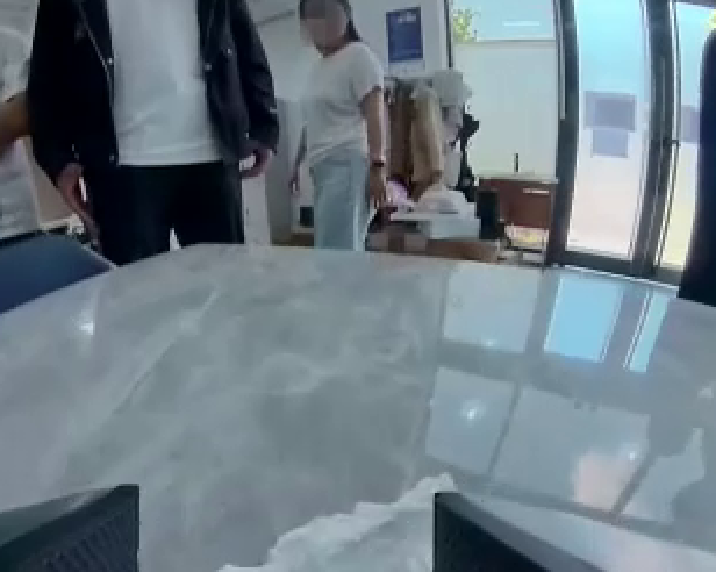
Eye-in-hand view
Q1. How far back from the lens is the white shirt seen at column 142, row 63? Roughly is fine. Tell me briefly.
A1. Approximately 597 mm.

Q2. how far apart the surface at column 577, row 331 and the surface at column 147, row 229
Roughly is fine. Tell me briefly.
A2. 794 mm

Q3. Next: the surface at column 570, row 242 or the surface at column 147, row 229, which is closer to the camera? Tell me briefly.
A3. The surface at column 147, row 229 is closest.

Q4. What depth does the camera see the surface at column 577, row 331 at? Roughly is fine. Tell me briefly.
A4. The camera is 329 mm from the surface at column 577, row 331.

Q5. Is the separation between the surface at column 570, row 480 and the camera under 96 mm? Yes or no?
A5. No

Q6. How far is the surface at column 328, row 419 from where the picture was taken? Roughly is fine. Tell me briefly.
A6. I'd estimate 211 mm.

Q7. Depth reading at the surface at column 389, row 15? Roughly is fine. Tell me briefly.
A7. Somewhere near 2589 mm.

